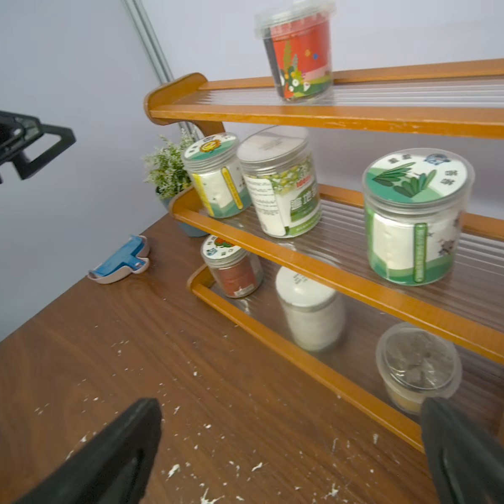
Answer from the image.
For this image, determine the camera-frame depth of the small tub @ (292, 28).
~21.8 centimetres
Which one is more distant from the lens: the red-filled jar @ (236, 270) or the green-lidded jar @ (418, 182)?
The red-filled jar
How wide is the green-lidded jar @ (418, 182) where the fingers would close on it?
~7.7 centimetres
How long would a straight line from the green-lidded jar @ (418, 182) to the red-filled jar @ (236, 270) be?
~30.7 centimetres
